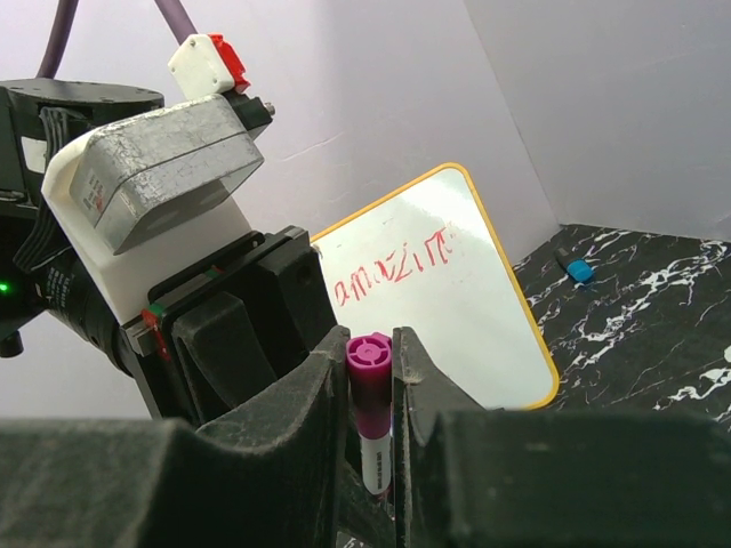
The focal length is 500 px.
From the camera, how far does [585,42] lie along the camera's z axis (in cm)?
60.5

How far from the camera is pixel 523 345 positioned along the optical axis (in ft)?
1.557

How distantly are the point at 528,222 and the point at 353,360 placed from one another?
0.790m

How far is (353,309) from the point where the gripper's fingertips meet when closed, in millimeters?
424

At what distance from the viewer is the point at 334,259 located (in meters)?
0.595

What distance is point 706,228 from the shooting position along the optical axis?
23.43 inches

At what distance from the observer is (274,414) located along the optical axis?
0.082 metres

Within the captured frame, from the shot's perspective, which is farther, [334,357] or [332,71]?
[332,71]

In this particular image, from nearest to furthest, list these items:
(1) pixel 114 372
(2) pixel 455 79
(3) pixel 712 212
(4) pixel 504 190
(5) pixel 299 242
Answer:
(5) pixel 299 242
(3) pixel 712 212
(1) pixel 114 372
(2) pixel 455 79
(4) pixel 504 190

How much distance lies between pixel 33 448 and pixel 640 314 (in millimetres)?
612

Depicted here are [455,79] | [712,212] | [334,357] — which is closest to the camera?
[334,357]

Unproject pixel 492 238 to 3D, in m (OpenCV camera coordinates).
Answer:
(0.132, -0.037, 0.507)

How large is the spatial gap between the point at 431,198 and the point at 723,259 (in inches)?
13.87

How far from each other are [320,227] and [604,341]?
1.350 ft

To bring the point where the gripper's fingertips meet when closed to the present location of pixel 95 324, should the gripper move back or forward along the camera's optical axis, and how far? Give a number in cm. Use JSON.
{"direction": "forward", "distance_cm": 6.6}

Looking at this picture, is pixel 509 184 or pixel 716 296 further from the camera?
pixel 509 184

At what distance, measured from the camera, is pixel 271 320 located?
18.7 centimetres

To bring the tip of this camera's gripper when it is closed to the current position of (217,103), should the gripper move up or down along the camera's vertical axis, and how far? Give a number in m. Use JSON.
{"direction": "up", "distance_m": 0.068}

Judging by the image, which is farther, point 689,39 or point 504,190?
point 504,190

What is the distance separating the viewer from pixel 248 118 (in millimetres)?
159

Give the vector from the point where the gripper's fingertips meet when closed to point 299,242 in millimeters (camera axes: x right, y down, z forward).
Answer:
(-26, -31, 42)

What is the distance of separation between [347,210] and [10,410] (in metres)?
0.507

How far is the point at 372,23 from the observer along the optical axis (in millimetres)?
706

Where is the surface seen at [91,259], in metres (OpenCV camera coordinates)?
(-0.081, -0.004, 0.152)

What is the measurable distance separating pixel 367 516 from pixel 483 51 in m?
0.760

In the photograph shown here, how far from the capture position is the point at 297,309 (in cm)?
18.3

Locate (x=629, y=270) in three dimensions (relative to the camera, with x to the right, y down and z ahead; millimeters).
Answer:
(347, -5, 627)
